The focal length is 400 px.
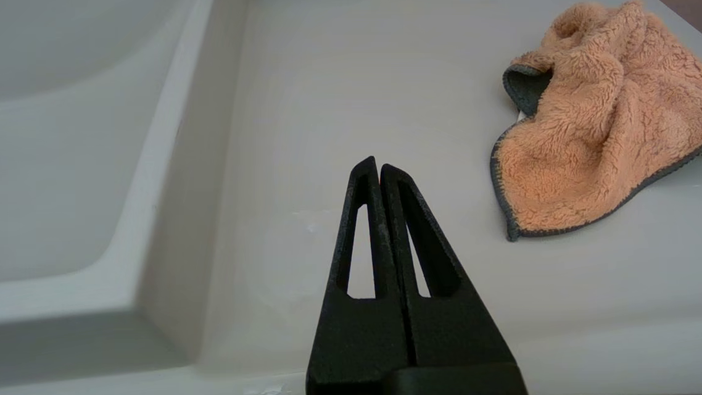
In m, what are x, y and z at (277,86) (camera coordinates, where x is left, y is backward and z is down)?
(0.055, -0.298, -0.084)

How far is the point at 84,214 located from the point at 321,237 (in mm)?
180

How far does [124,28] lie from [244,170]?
0.669 feet

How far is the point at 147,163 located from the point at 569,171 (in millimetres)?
224

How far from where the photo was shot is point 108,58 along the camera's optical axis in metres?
0.356

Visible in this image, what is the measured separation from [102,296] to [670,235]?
0.266 metres

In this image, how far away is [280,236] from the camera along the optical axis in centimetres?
22.5

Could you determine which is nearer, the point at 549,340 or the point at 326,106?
the point at 549,340

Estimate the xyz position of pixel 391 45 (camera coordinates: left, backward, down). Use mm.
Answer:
(-32, -312, -120)

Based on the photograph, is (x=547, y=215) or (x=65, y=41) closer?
(x=547, y=215)

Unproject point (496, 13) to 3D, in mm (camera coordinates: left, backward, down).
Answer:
(-121, -327, -154)

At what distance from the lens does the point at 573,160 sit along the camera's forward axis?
227mm

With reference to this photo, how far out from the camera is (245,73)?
1.019 feet

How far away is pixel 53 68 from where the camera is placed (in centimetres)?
36.4

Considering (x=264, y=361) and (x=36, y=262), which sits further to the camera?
(x=36, y=262)

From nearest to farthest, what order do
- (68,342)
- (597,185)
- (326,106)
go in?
(68,342), (597,185), (326,106)

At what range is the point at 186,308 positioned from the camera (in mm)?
187

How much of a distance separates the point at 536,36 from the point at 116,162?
33.7cm

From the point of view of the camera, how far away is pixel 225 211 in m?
0.239

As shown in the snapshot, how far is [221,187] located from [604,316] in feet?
0.715

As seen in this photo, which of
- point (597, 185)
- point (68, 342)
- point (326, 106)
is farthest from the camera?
point (326, 106)

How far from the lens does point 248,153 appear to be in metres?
0.262

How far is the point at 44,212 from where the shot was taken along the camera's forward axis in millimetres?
287
